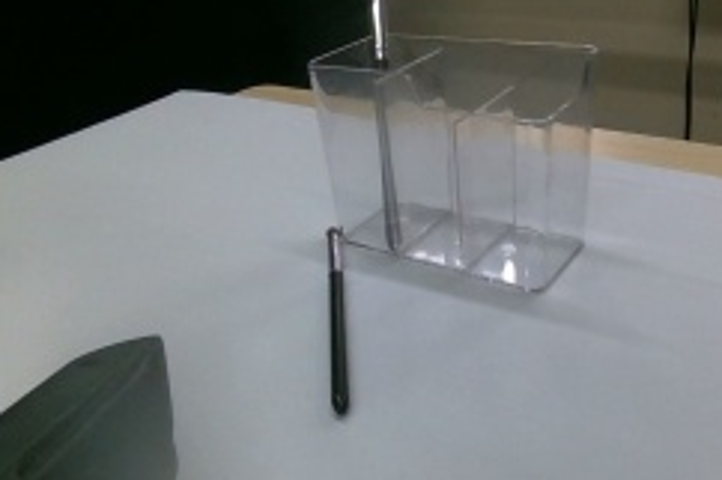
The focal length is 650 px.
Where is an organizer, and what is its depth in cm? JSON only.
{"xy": [454, 126], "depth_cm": 28.4}
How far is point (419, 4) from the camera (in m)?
1.61
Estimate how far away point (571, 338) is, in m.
0.28
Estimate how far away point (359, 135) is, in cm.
31.9
